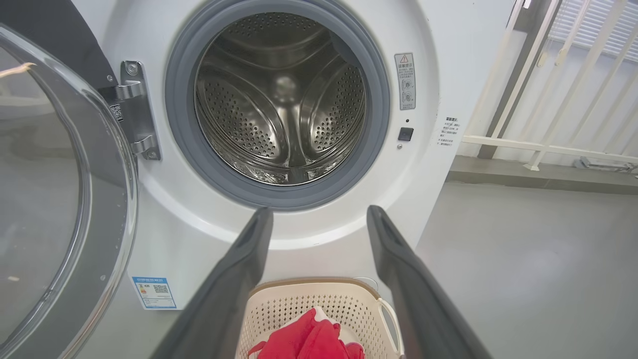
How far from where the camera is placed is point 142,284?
506 mm

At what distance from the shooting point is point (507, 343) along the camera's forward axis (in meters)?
0.613

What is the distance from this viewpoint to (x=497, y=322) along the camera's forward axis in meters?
0.663

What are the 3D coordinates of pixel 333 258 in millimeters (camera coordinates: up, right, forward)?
(-142, 27, 526)

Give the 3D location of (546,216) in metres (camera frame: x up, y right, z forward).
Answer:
(-0.121, 1.161, 1.216)

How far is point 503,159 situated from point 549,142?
0.894 ft

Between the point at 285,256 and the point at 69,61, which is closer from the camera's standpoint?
the point at 69,61

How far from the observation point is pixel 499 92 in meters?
1.429

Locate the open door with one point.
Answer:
[55, 189]

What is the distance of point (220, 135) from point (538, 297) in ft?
3.740

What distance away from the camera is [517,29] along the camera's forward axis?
1255 millimetres

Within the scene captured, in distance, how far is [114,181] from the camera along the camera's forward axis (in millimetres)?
238

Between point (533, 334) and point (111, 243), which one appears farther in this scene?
point (533, 334)

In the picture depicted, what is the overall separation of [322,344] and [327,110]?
601 mm

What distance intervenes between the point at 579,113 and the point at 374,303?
1.907m

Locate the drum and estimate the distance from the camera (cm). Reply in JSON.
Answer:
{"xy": [282, 99], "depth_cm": 71.1}

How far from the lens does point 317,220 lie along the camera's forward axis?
19.35 inches

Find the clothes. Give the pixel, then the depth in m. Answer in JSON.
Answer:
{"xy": [309, 342], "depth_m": 0.447}

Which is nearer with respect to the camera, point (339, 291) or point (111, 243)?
point (111, 243)

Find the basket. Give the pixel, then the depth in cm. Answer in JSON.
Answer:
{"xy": [279, 304], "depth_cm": 54.5}

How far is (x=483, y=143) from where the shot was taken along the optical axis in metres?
1.519
